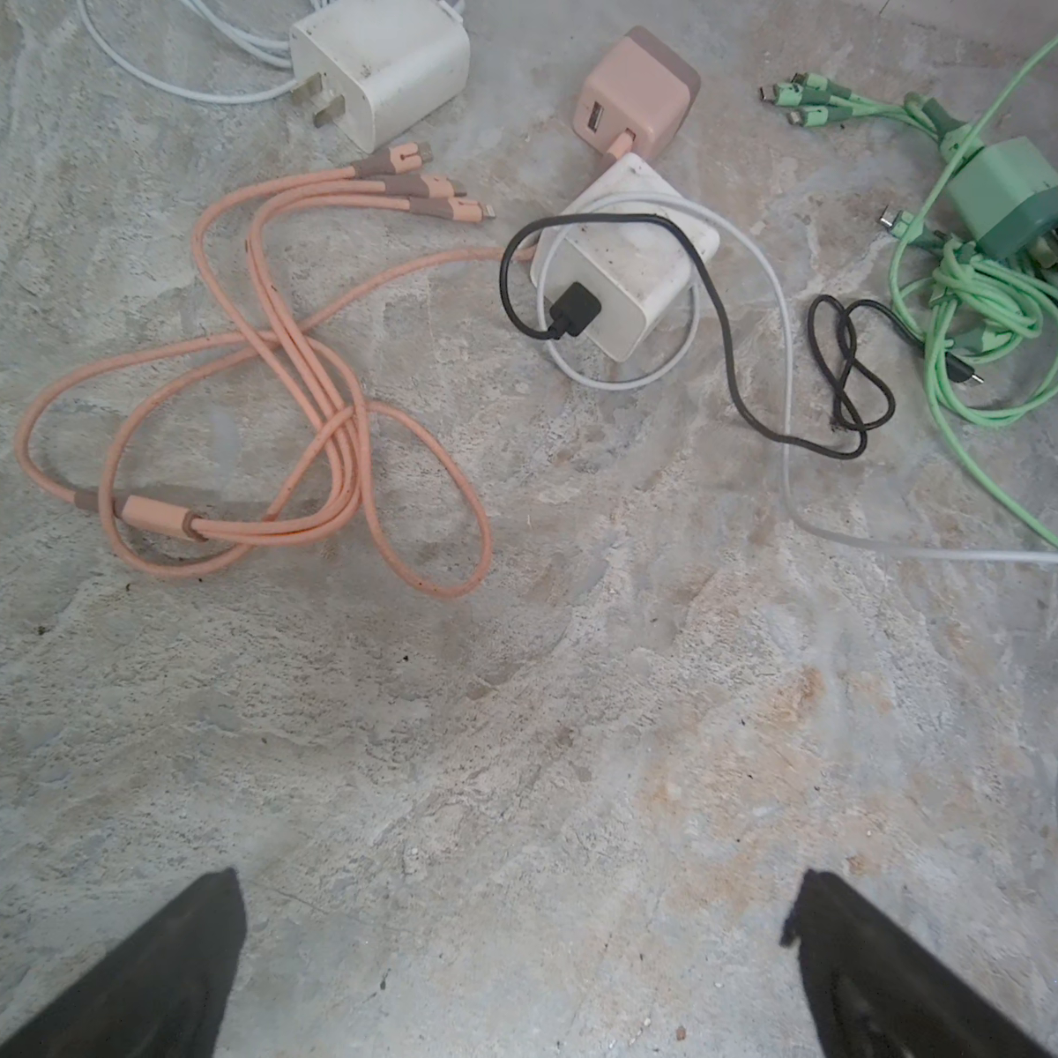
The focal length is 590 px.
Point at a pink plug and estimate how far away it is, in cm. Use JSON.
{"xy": [634, 93], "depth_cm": 26.3}
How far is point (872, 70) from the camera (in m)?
0.349
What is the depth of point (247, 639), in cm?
19.5
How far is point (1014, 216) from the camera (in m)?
0.288
